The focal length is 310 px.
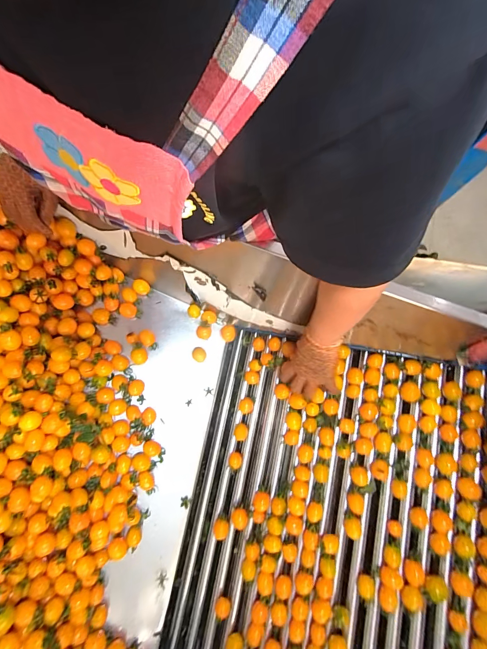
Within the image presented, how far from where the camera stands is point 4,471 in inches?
17.33

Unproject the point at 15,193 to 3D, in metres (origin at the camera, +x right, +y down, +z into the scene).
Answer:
(-0.303, -0.173, 0.397)

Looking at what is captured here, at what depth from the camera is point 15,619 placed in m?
0.417

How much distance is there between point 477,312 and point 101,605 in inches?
28.97

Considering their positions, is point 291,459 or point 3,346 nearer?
point 3,346

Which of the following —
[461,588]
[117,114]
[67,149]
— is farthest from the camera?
[461,588]

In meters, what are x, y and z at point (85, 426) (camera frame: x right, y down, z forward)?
(-0.253, 0.164, 0.479)

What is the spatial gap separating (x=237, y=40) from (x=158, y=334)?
20.85 inches

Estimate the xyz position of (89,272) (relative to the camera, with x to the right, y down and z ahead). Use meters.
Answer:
(-0.273, -0.091, 0.535)

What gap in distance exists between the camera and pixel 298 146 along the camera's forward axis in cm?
14.9

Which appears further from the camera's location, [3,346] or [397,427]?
[397,427]

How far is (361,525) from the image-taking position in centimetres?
53.5

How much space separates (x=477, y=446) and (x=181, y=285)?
23.78 inches

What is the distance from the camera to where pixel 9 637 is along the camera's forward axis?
40.5 centimetres

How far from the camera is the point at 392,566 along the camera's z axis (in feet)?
1.659

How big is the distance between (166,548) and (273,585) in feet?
0.635

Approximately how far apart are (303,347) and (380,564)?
372 millimetres

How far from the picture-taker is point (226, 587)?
55.8 centimetres

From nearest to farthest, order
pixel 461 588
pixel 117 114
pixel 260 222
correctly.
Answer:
pixel 117 114
pixel 260 222
pixel 461 588

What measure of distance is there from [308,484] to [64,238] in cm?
60.7

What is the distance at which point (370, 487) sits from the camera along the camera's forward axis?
54.8 centimetres

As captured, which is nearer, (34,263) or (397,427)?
(34,263)

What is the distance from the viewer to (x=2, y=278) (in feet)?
1.508
